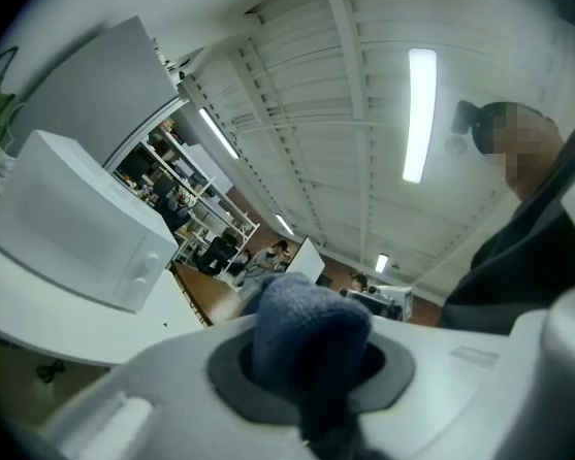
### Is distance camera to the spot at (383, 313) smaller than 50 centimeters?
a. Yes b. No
a. Yes

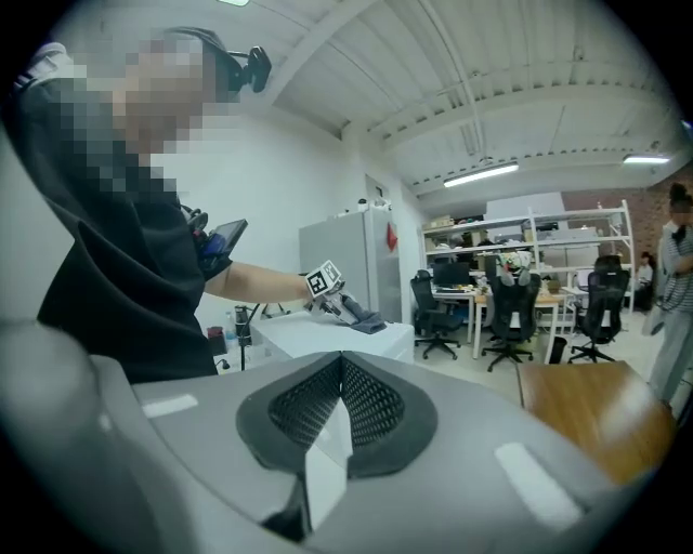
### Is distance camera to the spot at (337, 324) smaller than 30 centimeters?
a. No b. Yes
a. No

